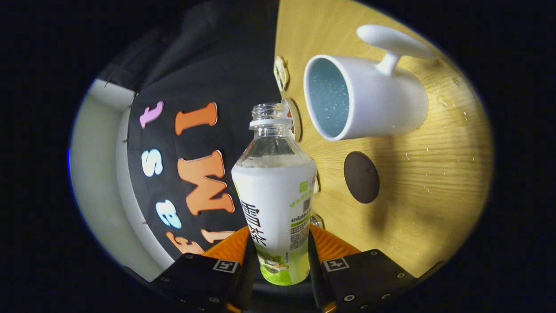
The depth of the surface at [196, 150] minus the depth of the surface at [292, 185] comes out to 0.597 m.
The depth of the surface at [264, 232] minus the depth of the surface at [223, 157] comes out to -0.580 m.
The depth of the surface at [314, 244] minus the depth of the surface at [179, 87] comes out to -0.623 m.
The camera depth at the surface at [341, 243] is 0.087 m.
